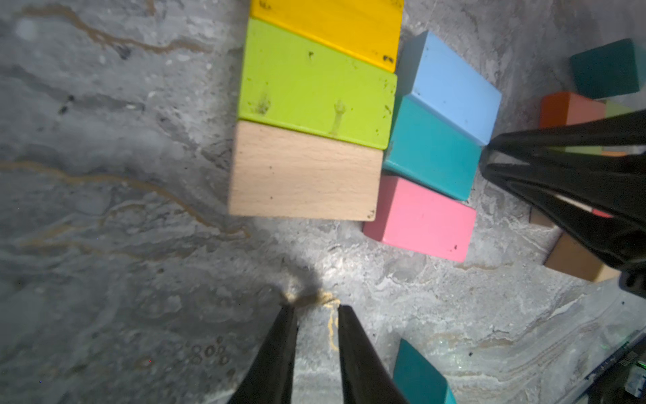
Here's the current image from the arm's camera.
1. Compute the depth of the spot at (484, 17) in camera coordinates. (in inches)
About 5.2 in from the camera.
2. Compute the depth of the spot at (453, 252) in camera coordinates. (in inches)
About 4.7 in from the camera.
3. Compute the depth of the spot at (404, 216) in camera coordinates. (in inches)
About 4.1 in from the camera.
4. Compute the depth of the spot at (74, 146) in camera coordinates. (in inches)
About 2.7 in from the camera.
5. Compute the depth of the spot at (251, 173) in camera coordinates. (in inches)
About 3.0 in from the camera.
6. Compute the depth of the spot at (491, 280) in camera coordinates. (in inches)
About 6.3 in from the camera.
